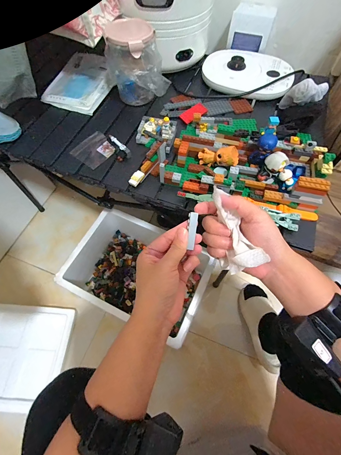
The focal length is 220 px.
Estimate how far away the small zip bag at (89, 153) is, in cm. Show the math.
Endpoints: (78, 160), (106, 137)
True span ≈ 8.0 cm
Span in pixels = sqrt((106 - 78)^2 + (160 - 137)^2) = 36 px
Distance from the camera = focal length * true span / span in pixels = 220 * 8.0 / 36 = 48.9 cm
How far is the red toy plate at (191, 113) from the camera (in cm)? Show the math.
Endpoints: (181, 120), (204, 106)
True span ≈ 6.5 cm
Span in pixels = sqrt((204 - 181)^2 + (120 - 106)^2) = 27 px
Distance from the camera = focal length * true span / span in pixels = 220 * 6.5 / 27 = 53.0 cm
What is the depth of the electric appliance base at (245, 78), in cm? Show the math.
Endpoints: (201, 66), (293, 81)
True span ≈ 24.8 cm
Span in pixels = sqrt((293 - 201)^2 + (81 - 66)^2) = 93 px
Distance from the camera = focal length * true span / span in pixels = 220 * 24.8 / 93 = 58.7 cm
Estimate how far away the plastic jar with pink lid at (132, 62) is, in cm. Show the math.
Endpoints: (121, 18), (146, 104)
True span ≈ 20.4 cm
Span in pixels = sqrt((146 - 121)^2 + (104 - 18)^2) = 90 px
Distance from the camera = focal length * true span / span in pixels = 220 * 20.4 / 90 = 49.9 cm
